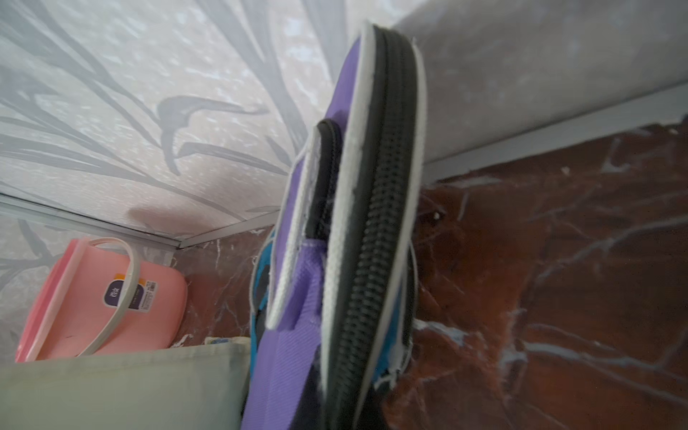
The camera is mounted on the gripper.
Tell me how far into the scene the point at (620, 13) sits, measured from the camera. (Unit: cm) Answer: It's about 12 cm away.
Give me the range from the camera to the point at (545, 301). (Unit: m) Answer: Maybe 0.14 m.
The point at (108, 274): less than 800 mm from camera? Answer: yep
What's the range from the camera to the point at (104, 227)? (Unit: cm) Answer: The depth is 60 cm.
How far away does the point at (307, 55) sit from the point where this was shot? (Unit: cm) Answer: The depth is 16 cm.
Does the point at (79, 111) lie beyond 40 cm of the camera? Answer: nope
